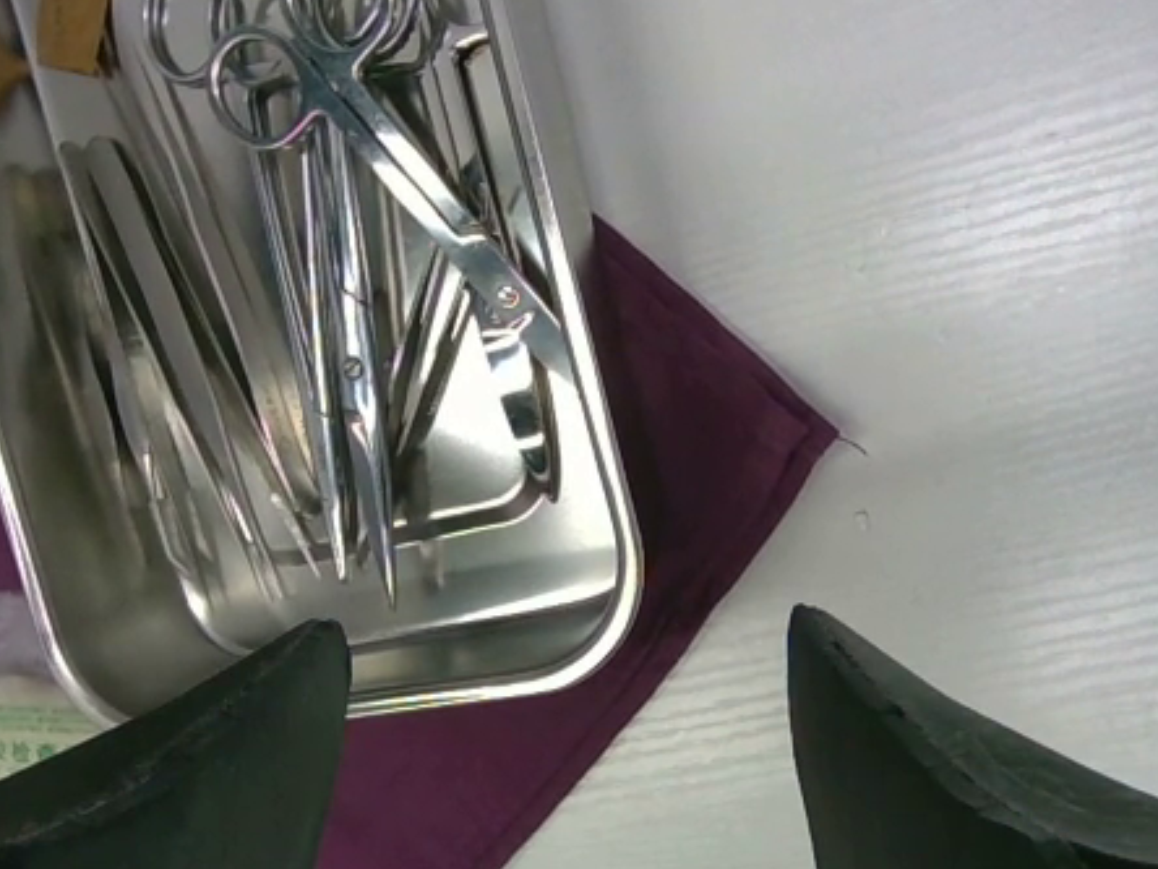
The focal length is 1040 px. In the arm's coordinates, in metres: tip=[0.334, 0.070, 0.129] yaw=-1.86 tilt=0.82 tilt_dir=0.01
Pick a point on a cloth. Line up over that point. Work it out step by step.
Cloth: at (442, 797)
Where the gripper would land: (702, 546)
Offset right in the picture ≈ -0.074 m
Offset up in the picture ≈ -0.072 m
Picture right, in the arm's axes = (cos(yaw), sin(yaw)) = (cos(-1.86), sin(-1.86)) = (-0.285, -0.958)
Picture up, in the arm's axes = (-sin(yaw), cos(yaw)) = (0.958, -0.285)
Move = offset right · picture right + offset up · picture up = -0.074 · (-0.285, -0.958) + (-0.072) · (0.958, -0.285) = (-0.048, 0.091) m
New position = tip + move = (0.334, 0.070) + (-0.048, 0.091) = (0.286, 0.161) m
Length of the move = √((-0.048)² + 0.091²) = 0.103 m
Lined up before moving (within 0.02 m)? 0.103 ≥ 0.02, so no
